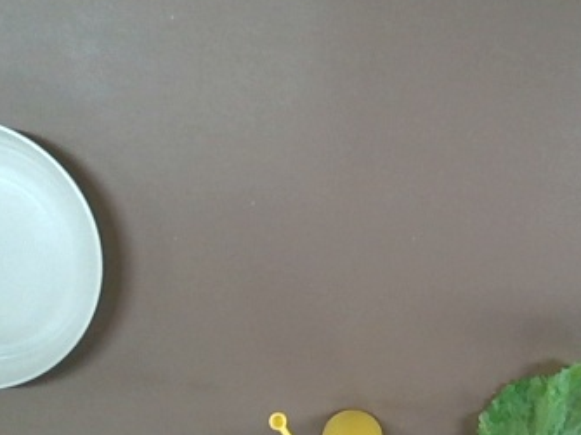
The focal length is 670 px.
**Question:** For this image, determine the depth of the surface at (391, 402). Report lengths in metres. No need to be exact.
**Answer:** 0.51 metres.

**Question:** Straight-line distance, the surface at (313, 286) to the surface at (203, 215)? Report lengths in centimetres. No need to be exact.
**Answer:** approx 10 centimetres

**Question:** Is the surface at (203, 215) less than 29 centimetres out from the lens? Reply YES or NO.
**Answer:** NO.

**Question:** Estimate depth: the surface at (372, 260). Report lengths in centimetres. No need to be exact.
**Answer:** It's about 50 centimetres away.

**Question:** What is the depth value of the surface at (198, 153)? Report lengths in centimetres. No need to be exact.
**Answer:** The surface at (198, 153) sits about 51 centimetres away.

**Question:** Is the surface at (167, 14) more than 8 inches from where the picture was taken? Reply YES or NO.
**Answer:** YES.

